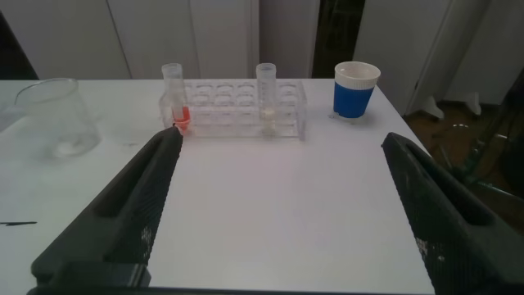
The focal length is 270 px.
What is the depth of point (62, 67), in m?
1.276
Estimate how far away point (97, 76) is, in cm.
138.8
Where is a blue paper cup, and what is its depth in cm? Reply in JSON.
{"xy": [354, 88], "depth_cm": 45.4}
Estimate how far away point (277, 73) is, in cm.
136.2
